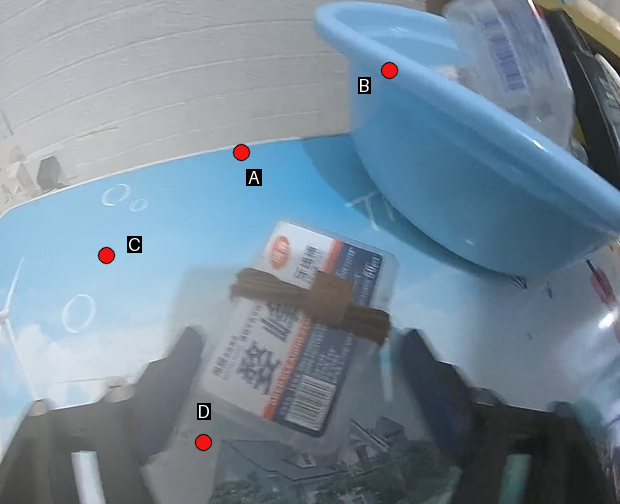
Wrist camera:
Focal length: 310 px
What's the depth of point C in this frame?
The range from the camera to point C is 14.1 centimeters.
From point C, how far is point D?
The estimated distance from point D to point C is 10.9 centimeters.
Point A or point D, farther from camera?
From the camera's viewpoint, the farther of point A and point D is point A.
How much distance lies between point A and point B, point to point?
The distance of point A from point B is about 13.5 centimeters.
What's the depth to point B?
From the lens, point B is about 8.4 centimeters away.
